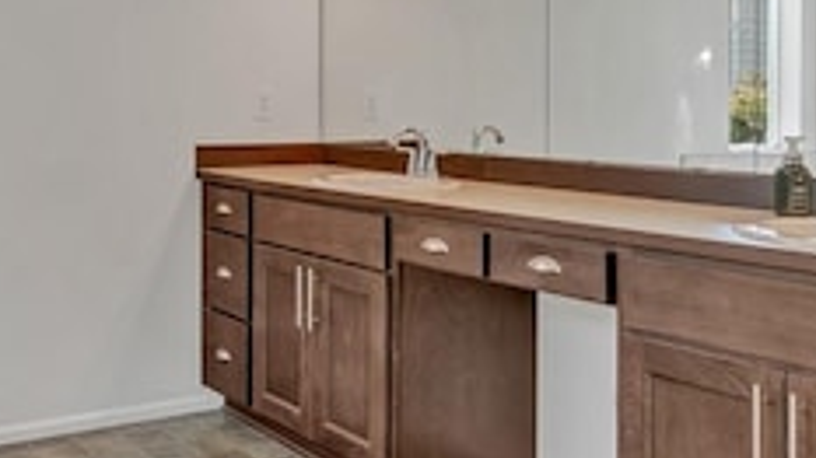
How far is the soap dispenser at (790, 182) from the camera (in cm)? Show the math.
Endpoints: (792, 138), (792, 217)
True span: about 18.3 cm
Span in the image = 217 - 138 = 79 px
Focal length: about 1030 px
Distance = focal length * true span / span in the image = 1030 * 18.3 / 79 = 238.6 cm
